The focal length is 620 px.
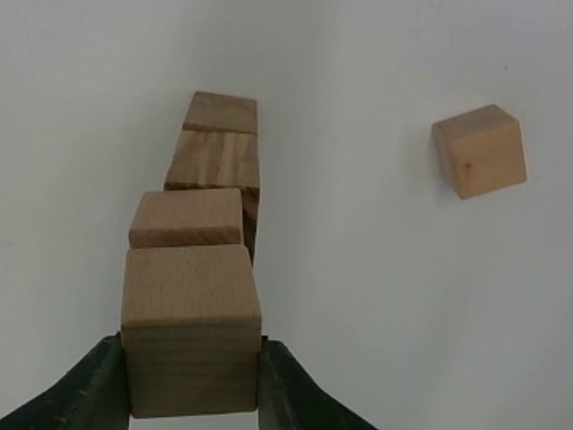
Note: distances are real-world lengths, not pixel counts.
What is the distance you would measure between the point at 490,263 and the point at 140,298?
0.25 m

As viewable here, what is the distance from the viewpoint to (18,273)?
326 millimetres

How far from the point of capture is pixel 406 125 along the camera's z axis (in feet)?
1.00

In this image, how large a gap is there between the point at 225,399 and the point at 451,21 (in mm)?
213

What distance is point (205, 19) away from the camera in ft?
0.92

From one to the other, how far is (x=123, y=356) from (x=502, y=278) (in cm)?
26.1

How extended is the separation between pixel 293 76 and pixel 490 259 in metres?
0.14

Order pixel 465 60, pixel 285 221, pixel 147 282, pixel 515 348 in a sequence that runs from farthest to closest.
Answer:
1. pixel 515 348
2. pixel 285 221
3. pixel 465 60
4. pixel 147 282

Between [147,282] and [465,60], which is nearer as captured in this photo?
[147,282]

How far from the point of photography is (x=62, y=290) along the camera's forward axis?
331 millimetres

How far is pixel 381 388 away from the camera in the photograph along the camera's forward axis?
1.205ft

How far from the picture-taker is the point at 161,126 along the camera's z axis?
0.981ft

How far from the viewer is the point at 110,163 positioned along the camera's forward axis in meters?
0.30

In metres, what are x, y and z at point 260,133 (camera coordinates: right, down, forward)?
(-0.013, -0.039, 0.303)

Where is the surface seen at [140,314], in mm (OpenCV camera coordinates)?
(-32, 22, 131)

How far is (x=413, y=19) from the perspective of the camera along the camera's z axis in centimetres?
28.8

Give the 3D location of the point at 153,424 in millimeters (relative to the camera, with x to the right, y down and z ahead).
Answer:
(-83, 131, 372)

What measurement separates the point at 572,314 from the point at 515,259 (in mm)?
51

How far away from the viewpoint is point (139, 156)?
0.30 m

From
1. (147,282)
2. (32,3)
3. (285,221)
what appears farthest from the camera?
(285,221)

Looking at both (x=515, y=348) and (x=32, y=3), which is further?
(x=515, y=348)

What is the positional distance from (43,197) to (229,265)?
197mm

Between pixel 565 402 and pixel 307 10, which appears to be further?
pixel 565 402
